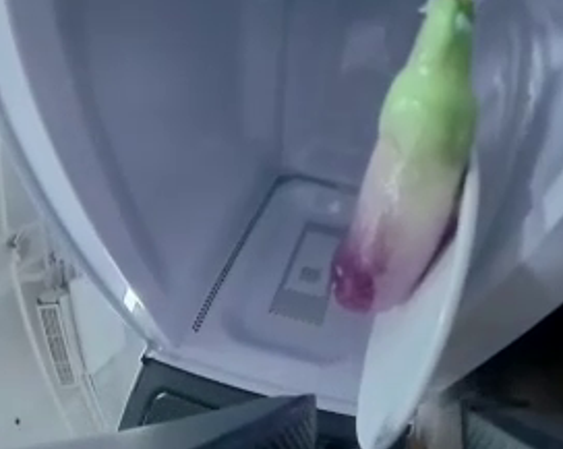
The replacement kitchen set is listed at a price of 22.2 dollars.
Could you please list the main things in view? A plate, a green and purple vegetable-like object, a pale compartment and gripper jaws
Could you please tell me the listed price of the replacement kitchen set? 22.2 dollars
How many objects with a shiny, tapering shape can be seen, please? Just one
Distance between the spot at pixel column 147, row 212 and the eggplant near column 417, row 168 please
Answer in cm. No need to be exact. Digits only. 16
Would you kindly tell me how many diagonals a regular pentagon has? A regular pentagon has five diagonals.
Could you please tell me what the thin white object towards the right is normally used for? It is normally used for holding or serving food.
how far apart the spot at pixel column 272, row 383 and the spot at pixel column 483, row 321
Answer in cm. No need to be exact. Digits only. 18
